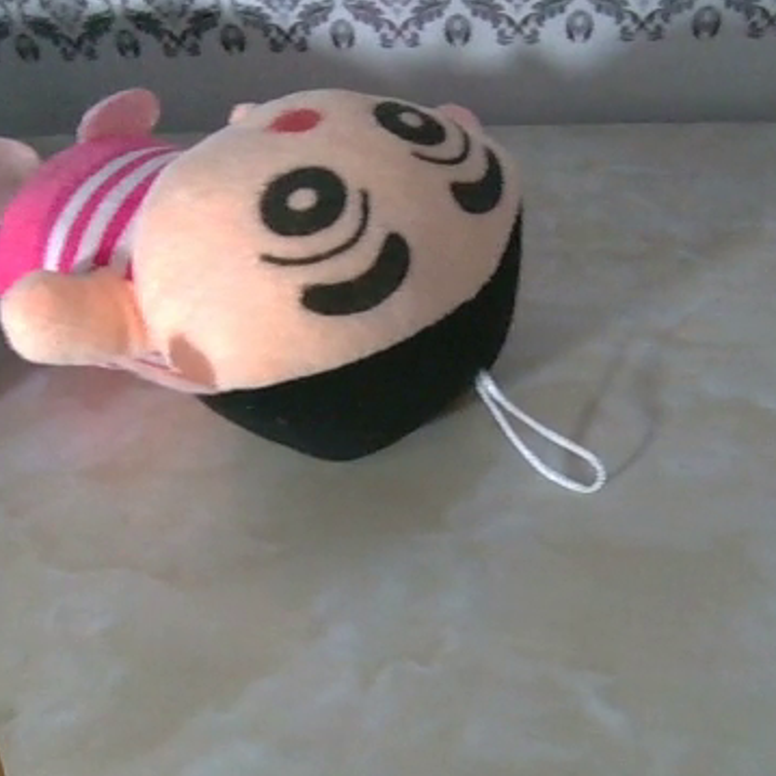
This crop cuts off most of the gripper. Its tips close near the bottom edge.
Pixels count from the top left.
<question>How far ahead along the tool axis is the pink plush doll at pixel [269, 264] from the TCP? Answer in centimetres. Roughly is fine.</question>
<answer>About 13 cm</answer>
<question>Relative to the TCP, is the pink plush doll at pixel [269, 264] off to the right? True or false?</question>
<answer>False</answer>
